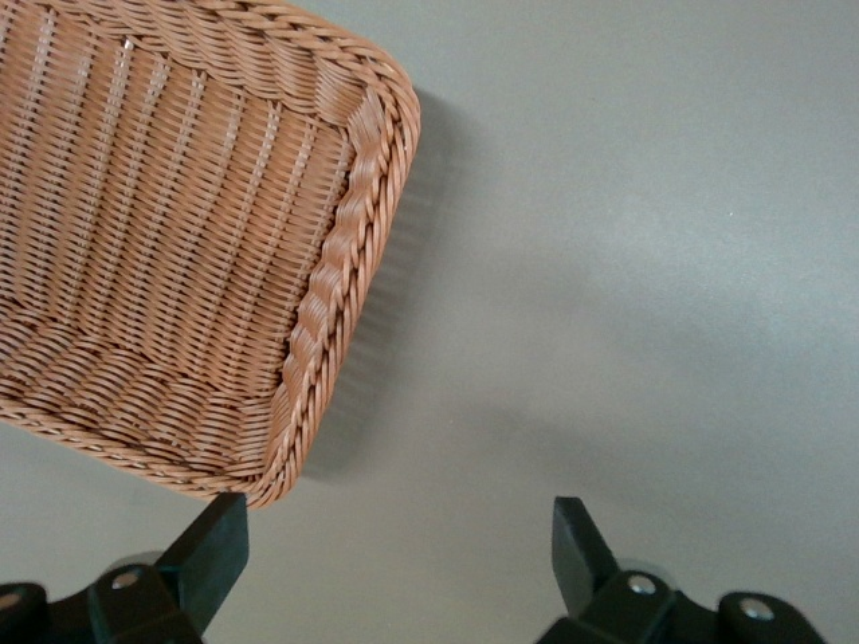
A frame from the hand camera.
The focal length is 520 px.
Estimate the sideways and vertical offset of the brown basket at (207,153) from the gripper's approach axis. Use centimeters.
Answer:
Left 11.6 centimeters, up 14.8 centimeters.
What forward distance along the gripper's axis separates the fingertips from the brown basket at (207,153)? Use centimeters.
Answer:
~13.8 centimeters.
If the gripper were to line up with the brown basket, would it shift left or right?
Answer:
Left.
